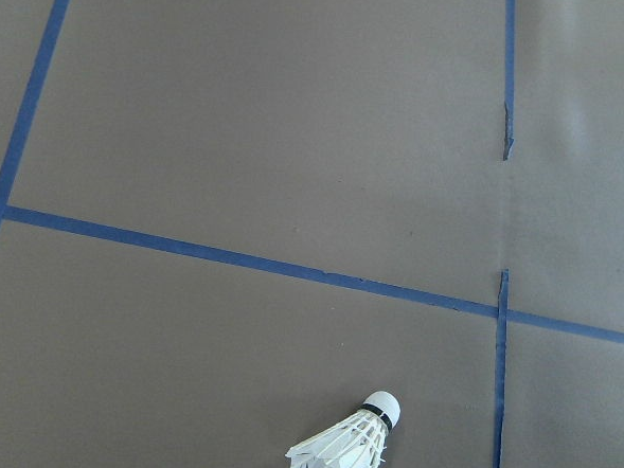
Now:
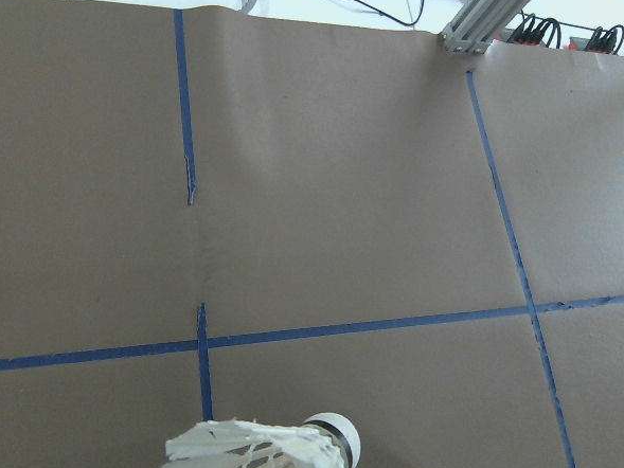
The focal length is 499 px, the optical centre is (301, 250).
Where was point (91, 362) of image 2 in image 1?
[397, 301]
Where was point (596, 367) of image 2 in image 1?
out of view
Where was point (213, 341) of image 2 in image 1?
[512, 314]
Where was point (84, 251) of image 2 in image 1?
[402, 179]
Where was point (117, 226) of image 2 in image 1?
[435, 162]
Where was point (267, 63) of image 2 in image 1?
[590, 31]
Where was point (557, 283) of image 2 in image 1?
out of view
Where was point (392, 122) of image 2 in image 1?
out of view
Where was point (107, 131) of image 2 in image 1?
[436, 59]
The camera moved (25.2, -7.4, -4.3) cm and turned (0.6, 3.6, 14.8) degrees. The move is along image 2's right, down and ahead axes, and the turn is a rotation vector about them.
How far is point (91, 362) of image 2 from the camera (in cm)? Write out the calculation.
Same point in image 1: (397, 301)
Lens distortion: small
With the camera's turn undone = (397, 301) rotated by (-0.6, -3.6, -14.8) degrees = (376, 284)
Disparity in x = 376 - 91 = 285 px
Pixels from centre = 376 - 301 = 75 px
Depth = (focal length * move right - pixels from centre * move ahead) / disparity = (499 * 25.2 - 75 * (-4.3)) / 285 = (12574.8 - (-322.5)) / 285 = 12897.3 / 285 = 45.3 cm
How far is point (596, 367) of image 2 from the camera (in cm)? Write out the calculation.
Same point in image 1: out of view, so can't triangulate
Depth ≈ 60.5 cm
